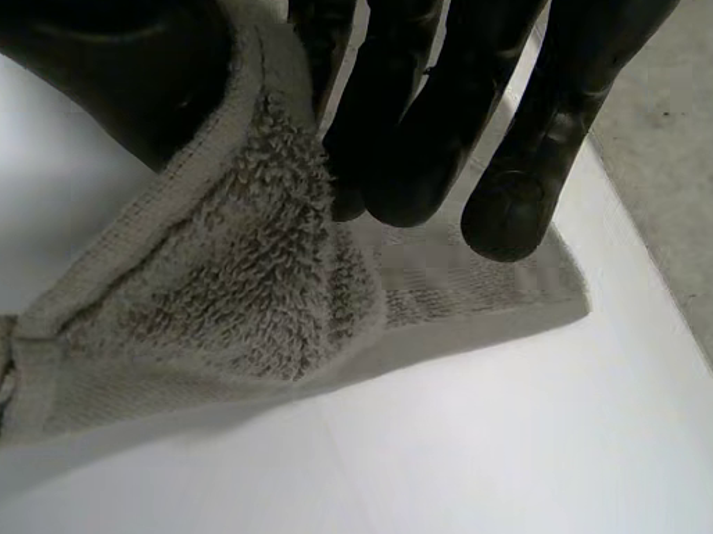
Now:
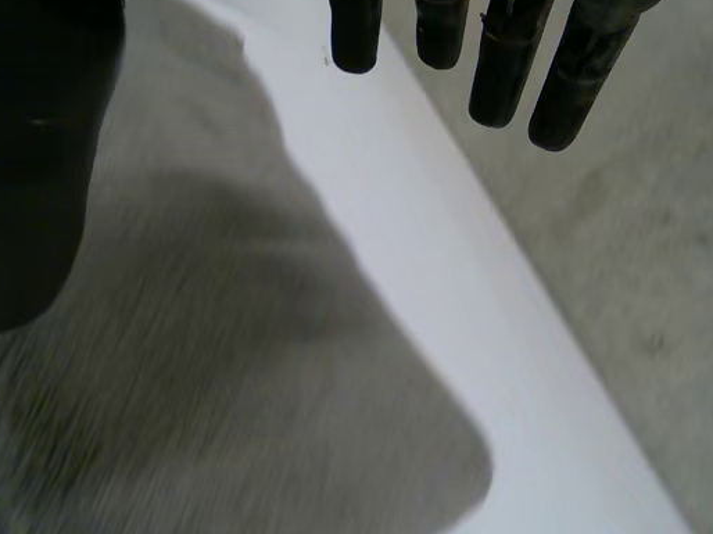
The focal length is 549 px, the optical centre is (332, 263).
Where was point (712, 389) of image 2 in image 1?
[711, 156]
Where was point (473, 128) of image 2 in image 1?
out of view
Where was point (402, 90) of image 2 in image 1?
out of view
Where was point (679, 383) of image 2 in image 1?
[678, 154]
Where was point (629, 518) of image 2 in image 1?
[609, 266]
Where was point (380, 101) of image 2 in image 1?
out of view
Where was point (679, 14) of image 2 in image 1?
out of view
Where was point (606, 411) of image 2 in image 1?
[602, 184]
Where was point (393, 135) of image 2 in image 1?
out of view
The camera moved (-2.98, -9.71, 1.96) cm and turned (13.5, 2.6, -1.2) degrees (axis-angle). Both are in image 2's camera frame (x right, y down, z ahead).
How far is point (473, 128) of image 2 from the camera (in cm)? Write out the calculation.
Match in image 1: out of view, so can't triangulate
Estimated depth ≈ 72.1 cm
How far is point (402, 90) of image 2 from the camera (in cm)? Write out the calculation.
Match in image 1: out of view, so can't triangulate
Estimated depth ≈ 67.7 cm
